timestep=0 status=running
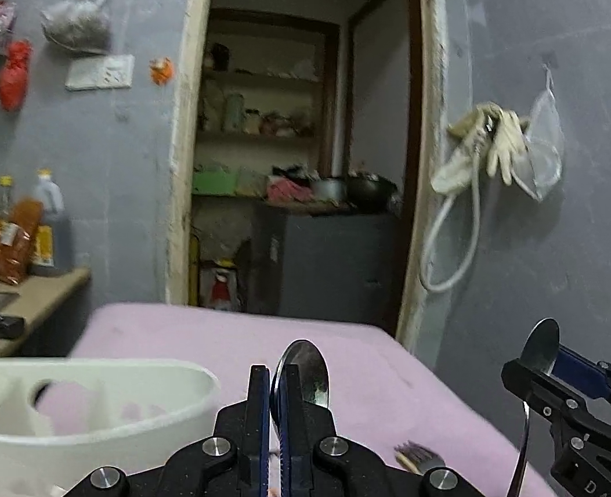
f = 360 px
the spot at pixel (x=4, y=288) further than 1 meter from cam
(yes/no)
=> No.
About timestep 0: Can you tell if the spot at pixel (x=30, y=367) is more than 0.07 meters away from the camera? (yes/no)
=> Yes.
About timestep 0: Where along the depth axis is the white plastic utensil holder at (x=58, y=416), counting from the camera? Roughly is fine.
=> The camera sees the white plastic utensil holder at (x=58, y=416) at a depth of 0.26 meters.
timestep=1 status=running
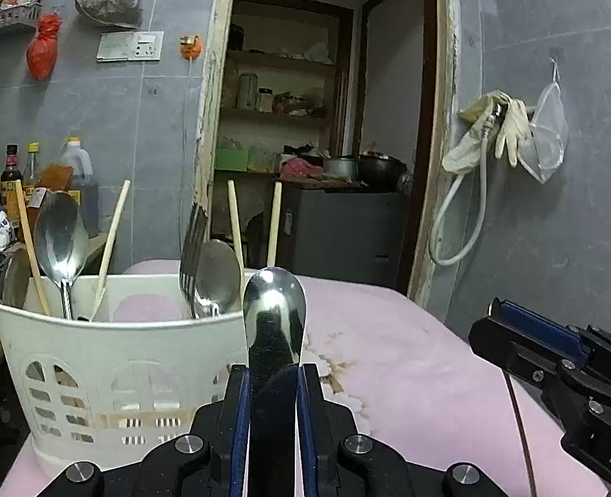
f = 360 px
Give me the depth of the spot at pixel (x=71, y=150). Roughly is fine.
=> The range from the camera to the spot at pixel (x=71, y=150) is 0.71 meters.
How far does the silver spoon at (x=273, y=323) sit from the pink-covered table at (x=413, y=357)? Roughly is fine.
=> In the real scene, the pink-covered table at (x=413, y=357) and the silver spoon at (x=273, y=323) are separated by 0.33 meters, point to point.
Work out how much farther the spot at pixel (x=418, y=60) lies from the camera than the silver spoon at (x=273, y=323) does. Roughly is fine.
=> Measured from the camera, the spot at pixel (x=418, y=60) sits behind the silver spoon at (x=273, y=323) by 1.28 meters.
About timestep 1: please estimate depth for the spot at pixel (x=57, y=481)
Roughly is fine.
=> The distance between the lens and the spot at pixel (x=57, y=481) is 0.05 meters.
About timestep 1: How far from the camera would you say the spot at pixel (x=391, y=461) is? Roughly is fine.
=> The spot at pixel (x=391, y=461) lies at roughly 0.07 meters from the camera.
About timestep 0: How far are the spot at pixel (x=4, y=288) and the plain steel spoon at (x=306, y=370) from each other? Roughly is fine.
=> In the real scene, the spot at pixel (x=4, y=288) and the plain steel spoon at (x=306, y=370) are separated by 0.78 meters, point to point.
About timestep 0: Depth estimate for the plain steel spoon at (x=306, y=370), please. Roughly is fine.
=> Along the camera's viewing axis, the plain steel spoon at (x=306, y=370) is 0.12 meters out.
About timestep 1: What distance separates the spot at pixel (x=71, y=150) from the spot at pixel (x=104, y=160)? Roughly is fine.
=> The straight-line distance between the spot at pixel (x=71, y=150) and the spot at pixel (x=104, y=160) is 0.10 meters.
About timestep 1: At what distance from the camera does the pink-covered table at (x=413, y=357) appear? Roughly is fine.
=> The distance from the camera to the pink-covered table at (x=413, y=357) is 0.40 meters.
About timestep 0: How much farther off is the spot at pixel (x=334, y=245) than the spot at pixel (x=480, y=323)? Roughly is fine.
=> Along the optical axis, the spot at pixel (x=334, y=245) is offset behind the spot at pixel (x=480, y=323) by 0.42 meters.
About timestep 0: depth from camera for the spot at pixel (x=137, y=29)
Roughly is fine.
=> By my estimate, the spot at pixel (x=137, y=29) is 0.71 meters from the camera.
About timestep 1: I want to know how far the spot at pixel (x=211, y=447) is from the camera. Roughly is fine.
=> By my estimate, the spot at pixel (x=211, y=447) is 0.07 meters from the camera.
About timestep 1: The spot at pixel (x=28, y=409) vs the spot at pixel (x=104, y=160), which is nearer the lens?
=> The spot at pixel (x=28, y=409) and the spot at pixel (x=104, y=160) differ in depth, and the closer of them is the spot at pixel (x=28, y=409).
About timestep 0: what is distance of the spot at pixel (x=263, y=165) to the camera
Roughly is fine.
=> The range from the camera to the spot at pixel (x=263, y=165) is 2.19 meters.
